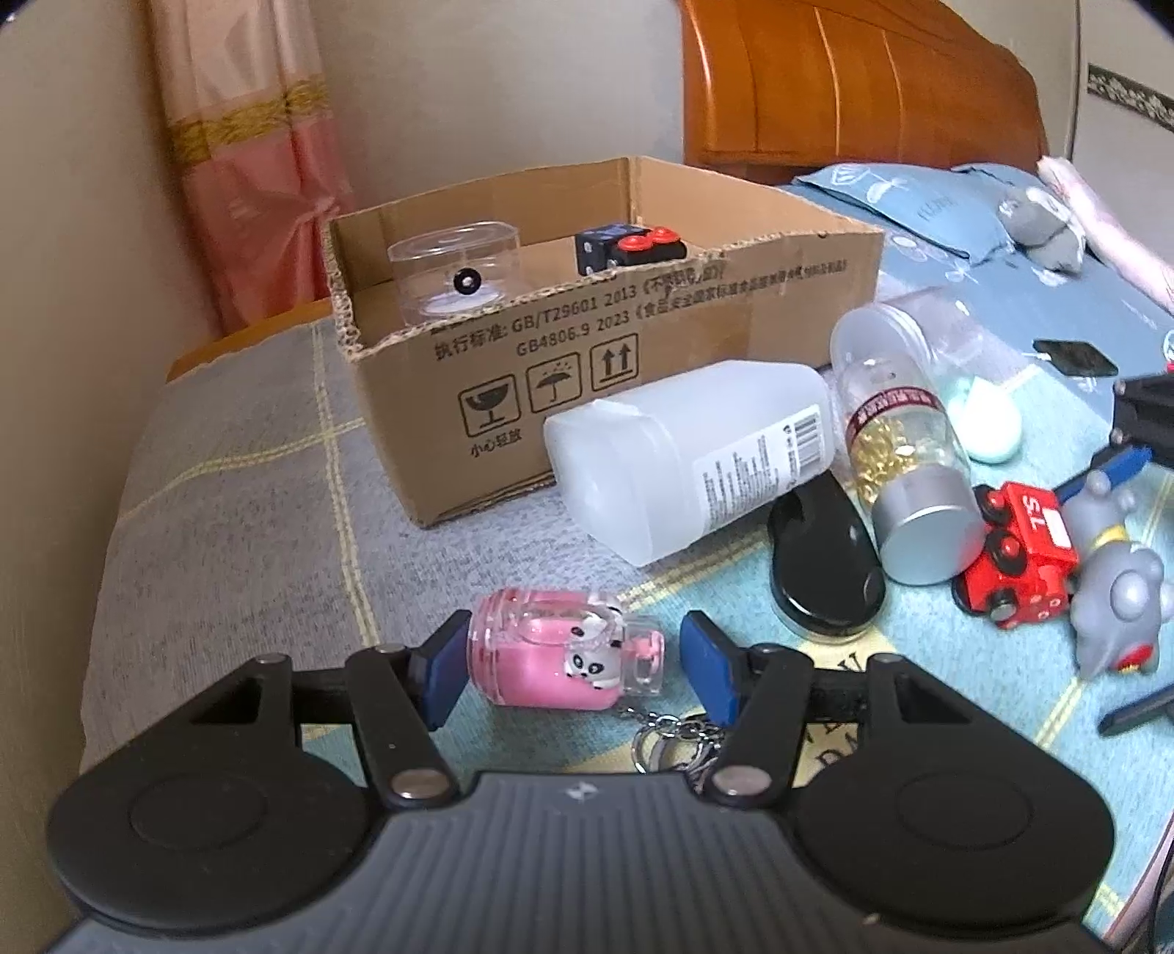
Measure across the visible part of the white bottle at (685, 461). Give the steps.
Real span ≈ 10.1 cm
Edges: (564, 501), (834, 414)
Apparent span = √((834 - 564)² + (501 - 414)²) = 284 px
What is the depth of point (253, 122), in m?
0.462
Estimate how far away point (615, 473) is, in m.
0.155
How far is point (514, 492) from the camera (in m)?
0.212
